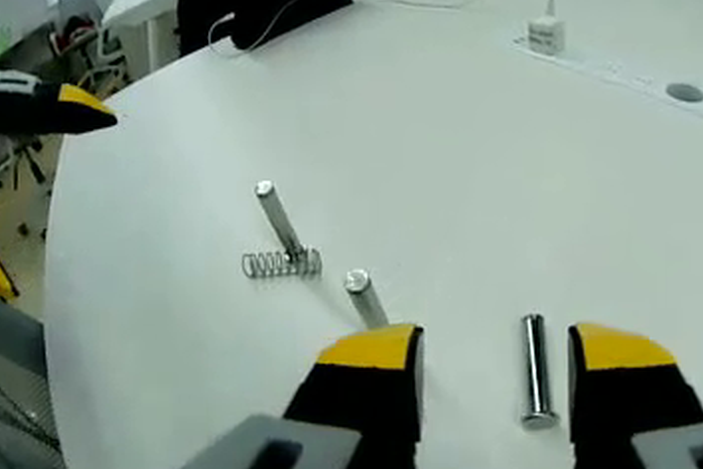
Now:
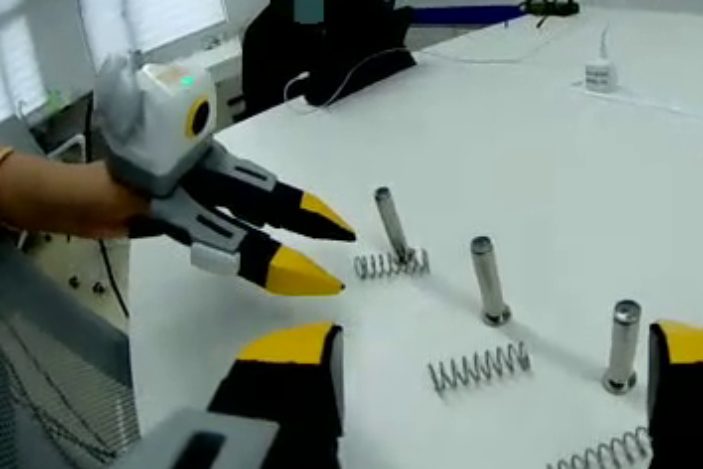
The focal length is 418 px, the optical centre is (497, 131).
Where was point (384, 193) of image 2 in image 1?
[268, 191]
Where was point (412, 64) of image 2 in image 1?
[347, 3]
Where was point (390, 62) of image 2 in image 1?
[323, 1]
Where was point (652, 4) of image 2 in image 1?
out of view
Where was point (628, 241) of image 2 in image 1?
[550, 255]
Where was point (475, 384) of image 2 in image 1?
hidden
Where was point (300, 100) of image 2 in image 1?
[226, 42]
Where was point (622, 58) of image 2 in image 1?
[572, 17]
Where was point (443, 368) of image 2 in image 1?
hidden
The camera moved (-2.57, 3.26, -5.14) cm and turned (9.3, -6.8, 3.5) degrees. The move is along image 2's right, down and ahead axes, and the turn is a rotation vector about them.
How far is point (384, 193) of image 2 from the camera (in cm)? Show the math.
In image 1: (268, 191)
Lens distortion: too large to triangulate
Depth ≈ 26.5 cm
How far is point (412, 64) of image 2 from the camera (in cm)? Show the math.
In image 1: (347, 3)
Lens distortion: too large to triangulate
Depth ≈ 81.4 cm
